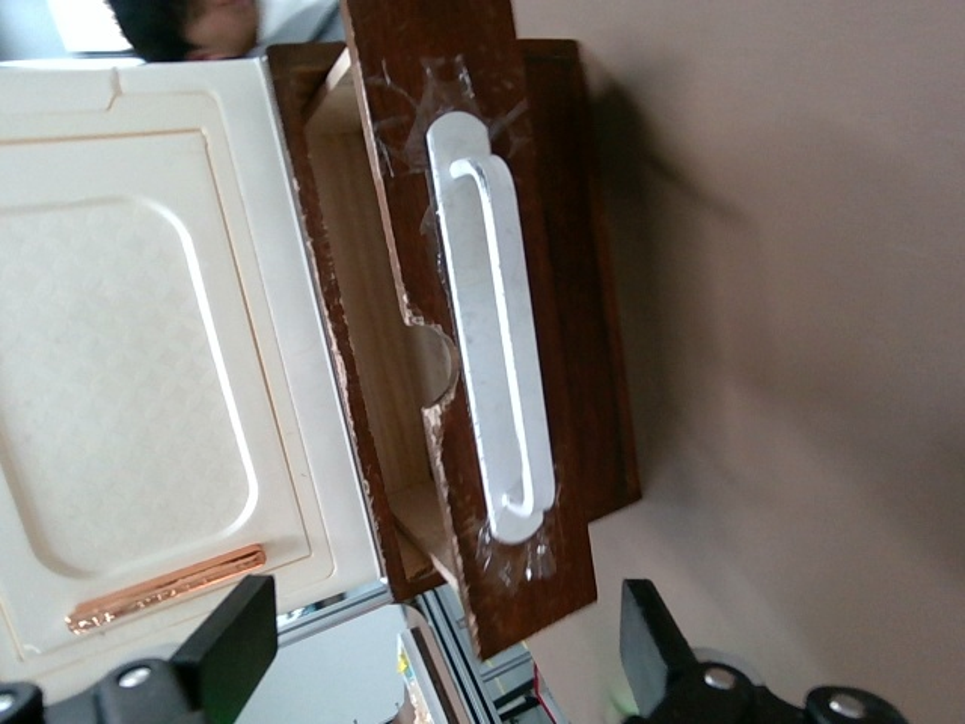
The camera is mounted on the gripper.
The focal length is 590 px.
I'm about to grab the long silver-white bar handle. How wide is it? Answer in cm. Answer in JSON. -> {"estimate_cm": 3.7}
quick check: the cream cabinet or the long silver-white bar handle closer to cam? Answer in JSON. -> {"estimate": "long silver-white bar handle"}
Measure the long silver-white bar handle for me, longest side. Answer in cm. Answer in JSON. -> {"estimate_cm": 21.0}
